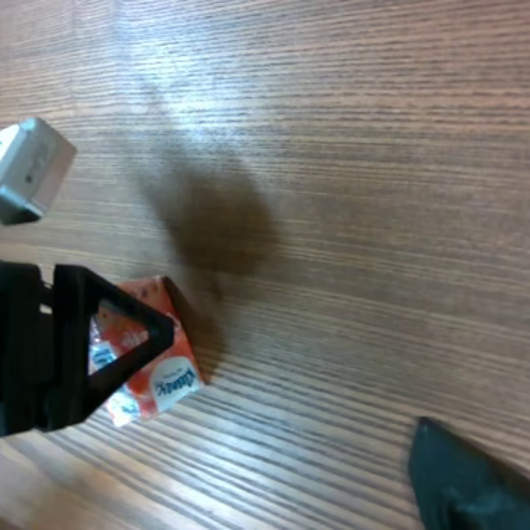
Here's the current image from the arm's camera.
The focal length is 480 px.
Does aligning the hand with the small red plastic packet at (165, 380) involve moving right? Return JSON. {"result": false}
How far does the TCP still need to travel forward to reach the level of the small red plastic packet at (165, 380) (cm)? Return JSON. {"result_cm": 14.2}
